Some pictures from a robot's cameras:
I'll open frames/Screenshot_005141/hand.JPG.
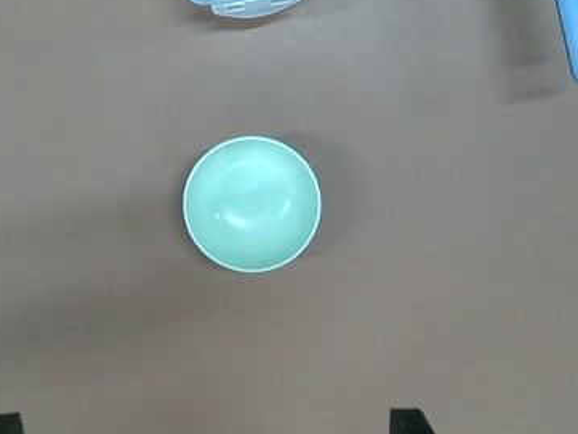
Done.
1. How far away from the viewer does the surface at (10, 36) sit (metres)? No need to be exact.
0.60 meters
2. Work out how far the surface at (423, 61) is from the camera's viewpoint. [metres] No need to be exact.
0.63 meters
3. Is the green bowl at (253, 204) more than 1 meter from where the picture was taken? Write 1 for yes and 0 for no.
0
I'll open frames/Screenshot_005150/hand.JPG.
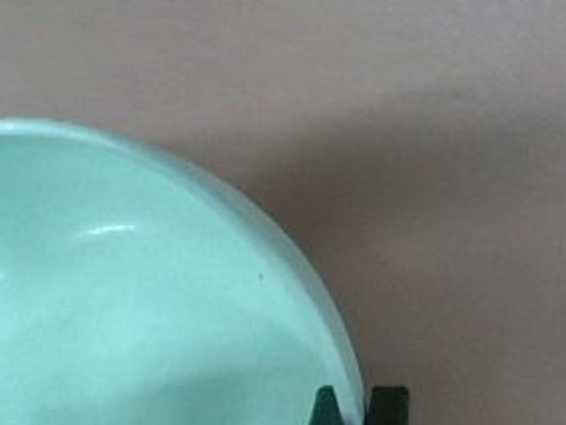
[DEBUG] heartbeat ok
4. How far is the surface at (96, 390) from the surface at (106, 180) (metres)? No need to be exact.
0.06 meters
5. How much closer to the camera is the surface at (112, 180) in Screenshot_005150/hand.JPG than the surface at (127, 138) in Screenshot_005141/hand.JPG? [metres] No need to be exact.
0.45 meters
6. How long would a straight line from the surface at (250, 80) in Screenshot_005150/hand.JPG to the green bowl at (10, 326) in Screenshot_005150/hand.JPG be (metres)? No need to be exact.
0.09 meters
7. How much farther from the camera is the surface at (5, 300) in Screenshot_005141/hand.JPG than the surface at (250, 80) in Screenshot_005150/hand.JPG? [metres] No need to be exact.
0.42 meters
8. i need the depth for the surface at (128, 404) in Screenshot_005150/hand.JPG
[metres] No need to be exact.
0.21 meters
